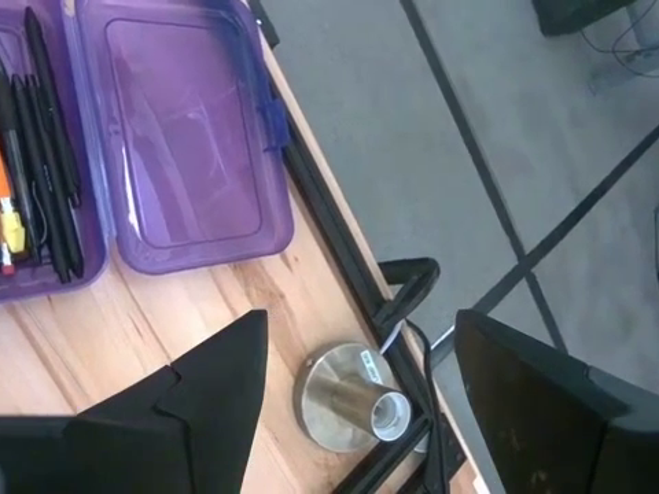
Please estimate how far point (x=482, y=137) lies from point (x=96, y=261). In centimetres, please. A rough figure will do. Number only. 188
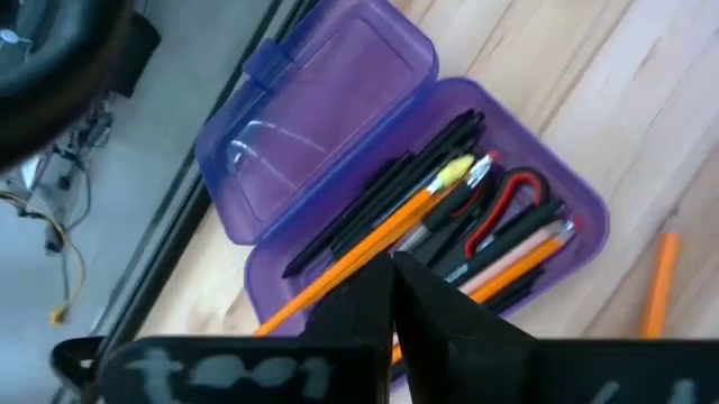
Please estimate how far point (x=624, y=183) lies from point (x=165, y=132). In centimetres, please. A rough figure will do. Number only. 226
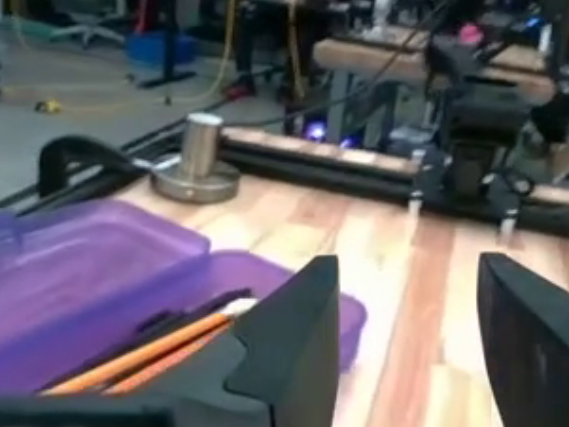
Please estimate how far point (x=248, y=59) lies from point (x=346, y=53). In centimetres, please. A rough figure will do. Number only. 219
